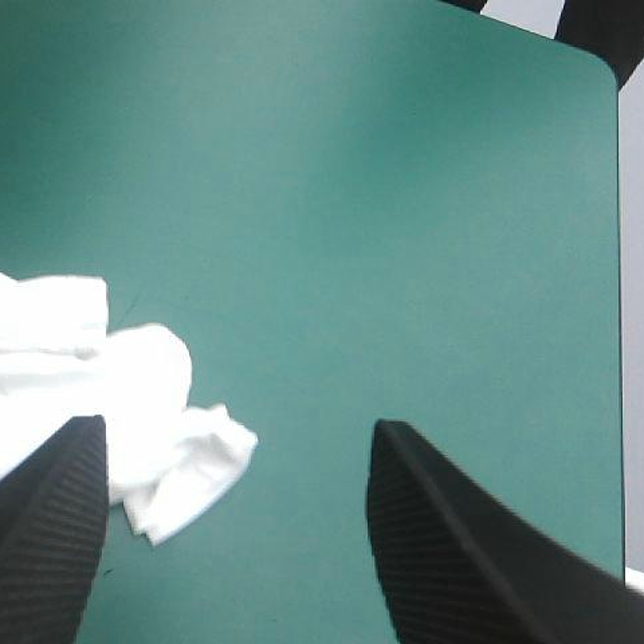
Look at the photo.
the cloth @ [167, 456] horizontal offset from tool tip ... 4.2 cm left
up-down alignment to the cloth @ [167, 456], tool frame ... 16.4 cm down
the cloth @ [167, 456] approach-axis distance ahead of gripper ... 23.9 cm
